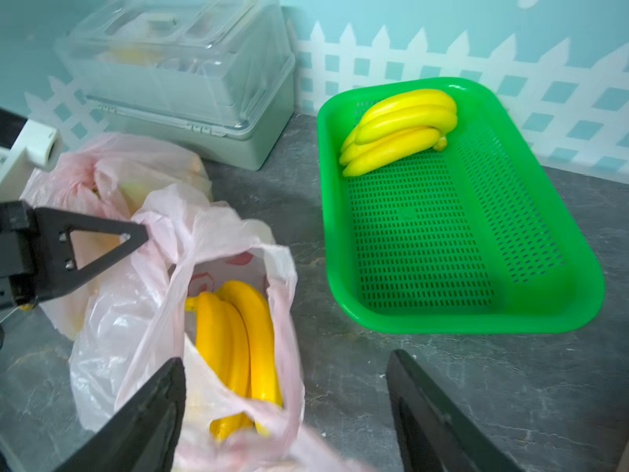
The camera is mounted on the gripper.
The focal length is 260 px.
The left/right gap between the gripper fingers and the green basket near 463,326 measures 7.0 inches to the right.
Relative to the camera, the green basket near 463,326 sits at a depth of 10.3 inches.
